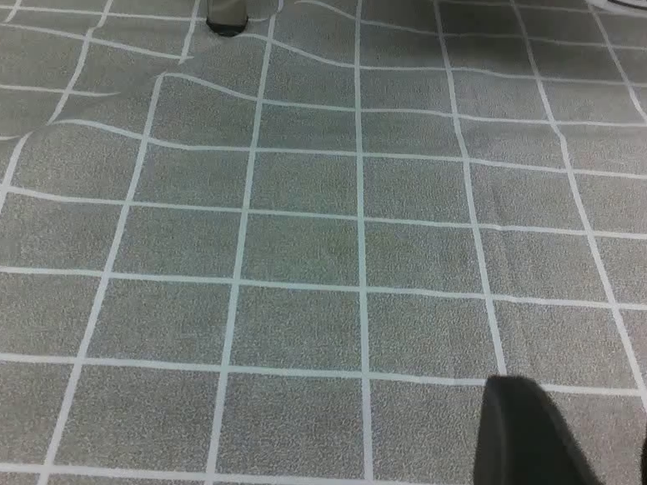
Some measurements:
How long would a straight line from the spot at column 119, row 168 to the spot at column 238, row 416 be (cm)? approx. 13.2 cm
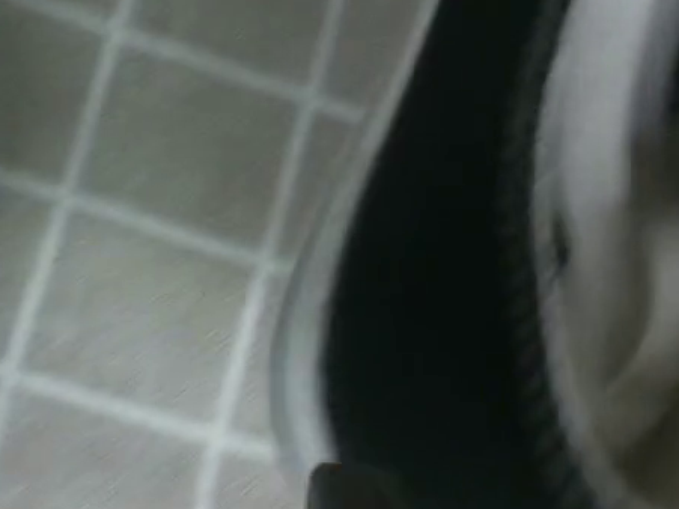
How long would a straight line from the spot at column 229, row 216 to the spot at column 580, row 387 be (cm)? approx. 14.4 cm
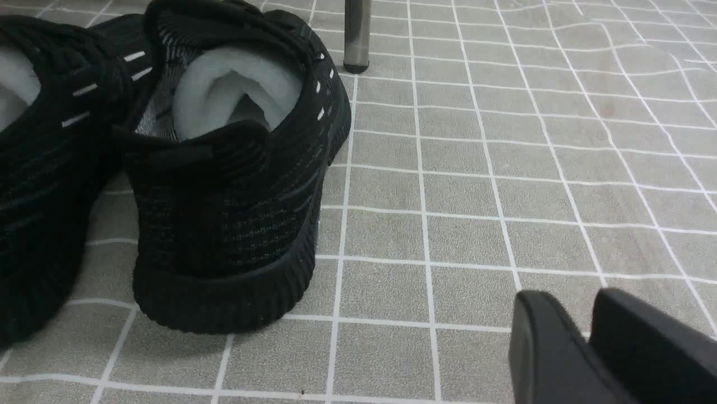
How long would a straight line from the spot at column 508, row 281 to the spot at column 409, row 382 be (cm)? approx. 8.8 cm
